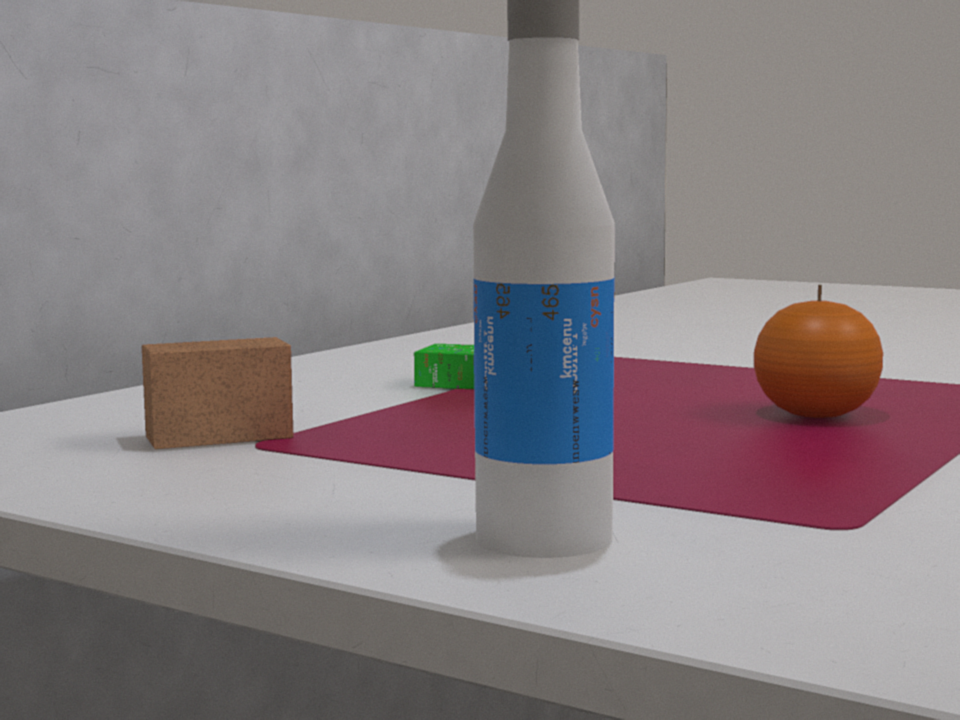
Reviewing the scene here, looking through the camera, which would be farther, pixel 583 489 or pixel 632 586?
pixel 583 489

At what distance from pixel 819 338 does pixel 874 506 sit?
198mm

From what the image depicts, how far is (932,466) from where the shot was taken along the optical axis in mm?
739

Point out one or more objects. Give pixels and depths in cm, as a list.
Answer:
- box (217, 392): 80.5 cm

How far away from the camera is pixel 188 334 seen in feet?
3.813

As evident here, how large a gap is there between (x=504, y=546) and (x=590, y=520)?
38 millimetres

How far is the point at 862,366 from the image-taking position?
840 millimetres

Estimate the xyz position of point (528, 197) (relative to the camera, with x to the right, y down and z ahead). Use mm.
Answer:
(20, -66, 568)

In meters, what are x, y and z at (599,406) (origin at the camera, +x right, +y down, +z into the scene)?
(0.050, 0.019, 0.585)

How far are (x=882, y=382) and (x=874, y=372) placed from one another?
163 millimetres

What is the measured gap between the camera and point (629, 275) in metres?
1.803

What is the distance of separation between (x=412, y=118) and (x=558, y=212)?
85.4cm

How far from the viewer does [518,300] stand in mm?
571

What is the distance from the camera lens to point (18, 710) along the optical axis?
1047mm

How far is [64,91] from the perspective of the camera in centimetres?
103.8

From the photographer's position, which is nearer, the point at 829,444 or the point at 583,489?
the point at 583,489

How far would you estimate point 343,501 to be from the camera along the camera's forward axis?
0.682 meters
